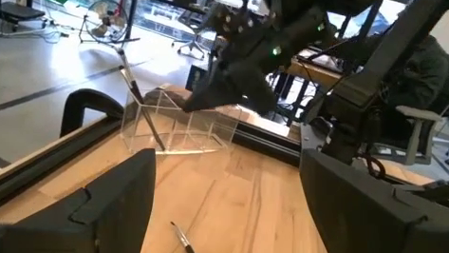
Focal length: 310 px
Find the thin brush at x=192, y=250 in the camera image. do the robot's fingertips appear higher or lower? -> The robot's fingertips are higher in the camera image.
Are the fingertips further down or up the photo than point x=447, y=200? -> In the photo, the fingertips appear further up.
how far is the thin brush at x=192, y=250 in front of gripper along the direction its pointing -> 14.7 cm or so.
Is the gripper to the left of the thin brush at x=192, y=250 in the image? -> Nope.
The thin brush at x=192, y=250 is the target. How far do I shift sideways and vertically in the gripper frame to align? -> Move 2.1 cm to the left and 18.4 cm down.
